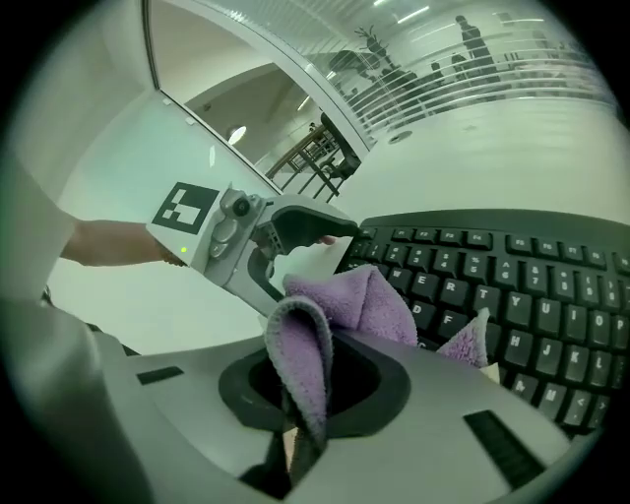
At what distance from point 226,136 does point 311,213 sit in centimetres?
367.0

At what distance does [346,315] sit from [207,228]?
13.7 cm

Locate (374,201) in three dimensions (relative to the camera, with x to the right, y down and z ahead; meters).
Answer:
(0.091, -0.082, 0.218)

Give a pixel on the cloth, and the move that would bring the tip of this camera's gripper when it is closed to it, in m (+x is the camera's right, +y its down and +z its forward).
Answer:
[339, 305], offset (0.022, -0.018, -0.011)

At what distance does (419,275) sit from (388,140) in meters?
0.437

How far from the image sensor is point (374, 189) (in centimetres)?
23.7

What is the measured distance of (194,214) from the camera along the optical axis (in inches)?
4.45

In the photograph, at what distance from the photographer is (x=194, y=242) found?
0.106 meters

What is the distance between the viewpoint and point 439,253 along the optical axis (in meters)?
0.085

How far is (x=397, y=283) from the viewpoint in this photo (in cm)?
9.8

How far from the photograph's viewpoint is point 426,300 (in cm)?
7.8

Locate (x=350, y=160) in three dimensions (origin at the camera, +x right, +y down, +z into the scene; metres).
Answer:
(0.307, -0.836, 1.200)

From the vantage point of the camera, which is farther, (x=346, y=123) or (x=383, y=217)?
(x=346, y=123)

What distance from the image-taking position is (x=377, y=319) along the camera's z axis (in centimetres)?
9.5

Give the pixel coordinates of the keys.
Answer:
(511, 286)

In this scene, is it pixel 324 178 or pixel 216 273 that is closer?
pixel 216 273

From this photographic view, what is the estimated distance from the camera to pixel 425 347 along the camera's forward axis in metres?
0.064

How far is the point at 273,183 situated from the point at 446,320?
1.350m

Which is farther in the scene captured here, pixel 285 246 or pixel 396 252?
pixel 285 246
